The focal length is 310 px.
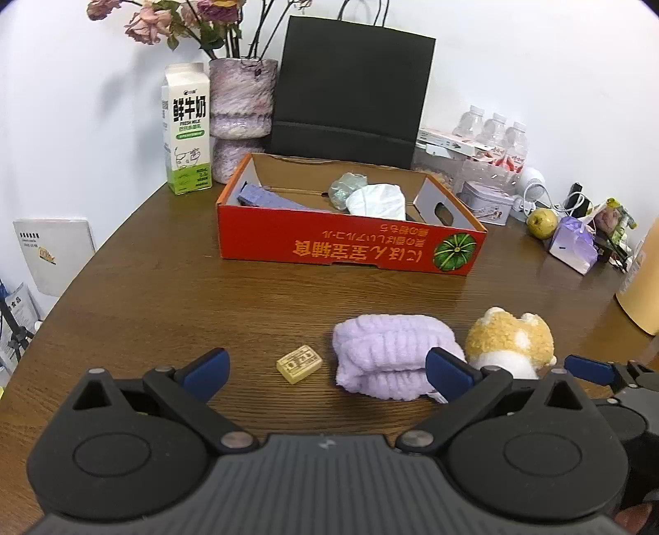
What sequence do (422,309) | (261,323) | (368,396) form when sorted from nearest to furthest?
1. (368,396)
2. (261,323)
3. (422,309)

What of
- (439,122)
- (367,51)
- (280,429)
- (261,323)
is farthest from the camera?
(439,122)

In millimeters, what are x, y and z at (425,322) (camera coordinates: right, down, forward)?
(74, 36, 224)

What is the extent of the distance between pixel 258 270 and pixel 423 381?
215 mm

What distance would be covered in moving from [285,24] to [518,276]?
2.031 ft

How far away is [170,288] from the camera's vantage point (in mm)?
297

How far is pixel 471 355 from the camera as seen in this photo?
240 mm

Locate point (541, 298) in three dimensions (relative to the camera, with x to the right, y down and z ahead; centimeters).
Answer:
(31.5, 3.4, 37.3)

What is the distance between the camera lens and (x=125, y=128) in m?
0.545

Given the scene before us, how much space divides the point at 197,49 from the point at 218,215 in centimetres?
45.2

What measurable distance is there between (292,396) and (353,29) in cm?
52.8

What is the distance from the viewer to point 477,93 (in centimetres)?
52.7

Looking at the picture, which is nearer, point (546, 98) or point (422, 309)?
point (422, 309)

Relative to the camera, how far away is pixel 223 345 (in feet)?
0.823

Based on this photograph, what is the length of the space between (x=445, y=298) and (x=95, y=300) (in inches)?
15.67

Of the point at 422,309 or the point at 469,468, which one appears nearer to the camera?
the point at 469,468

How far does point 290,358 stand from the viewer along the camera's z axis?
0.773 ft

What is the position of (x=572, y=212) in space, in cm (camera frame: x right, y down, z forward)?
(61.4, -15.6, 57.8)

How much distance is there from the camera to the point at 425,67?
1.329 ft

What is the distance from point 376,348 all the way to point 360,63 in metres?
0.453

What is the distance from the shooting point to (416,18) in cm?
43.5

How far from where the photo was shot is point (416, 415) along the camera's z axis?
0.216 metres

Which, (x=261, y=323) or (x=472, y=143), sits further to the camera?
(x=472, y=143)
